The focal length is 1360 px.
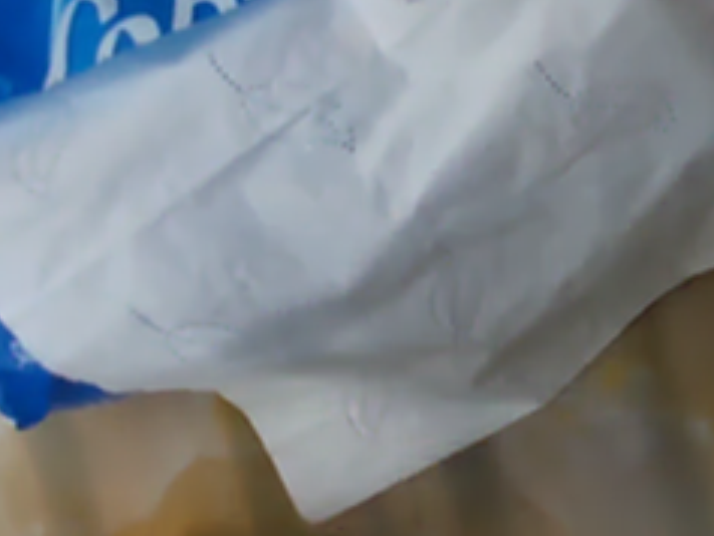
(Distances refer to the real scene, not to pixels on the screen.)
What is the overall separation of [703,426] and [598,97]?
84 millimetres

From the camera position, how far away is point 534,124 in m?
0.215

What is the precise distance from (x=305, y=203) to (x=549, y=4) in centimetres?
5.0

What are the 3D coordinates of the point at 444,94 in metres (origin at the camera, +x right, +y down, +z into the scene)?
(0.014, -0.027, 0.214)

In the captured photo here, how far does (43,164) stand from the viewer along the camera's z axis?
221 millimetres

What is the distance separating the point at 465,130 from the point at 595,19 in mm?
27

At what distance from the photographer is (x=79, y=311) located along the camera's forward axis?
22.6cm

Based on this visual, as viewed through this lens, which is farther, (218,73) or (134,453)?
(134,453)

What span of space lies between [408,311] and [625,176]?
44mm

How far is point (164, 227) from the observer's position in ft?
0.727

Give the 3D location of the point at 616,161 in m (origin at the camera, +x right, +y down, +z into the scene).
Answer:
(0.042, -0.018, 0.221)

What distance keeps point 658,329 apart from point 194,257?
0.097 meters

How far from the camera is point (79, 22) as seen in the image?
0.219m

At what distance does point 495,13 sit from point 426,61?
0.043 feet

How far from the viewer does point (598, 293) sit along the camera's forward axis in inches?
9.65

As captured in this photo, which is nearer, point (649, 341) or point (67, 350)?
point (67, 350)

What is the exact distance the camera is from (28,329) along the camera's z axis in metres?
0.228

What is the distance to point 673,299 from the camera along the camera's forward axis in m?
0.266

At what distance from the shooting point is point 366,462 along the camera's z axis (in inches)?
10.66

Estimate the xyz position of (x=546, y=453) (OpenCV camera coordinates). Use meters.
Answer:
(0.038, 0.037, 0.270)

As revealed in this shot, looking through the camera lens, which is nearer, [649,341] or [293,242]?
[293,242]
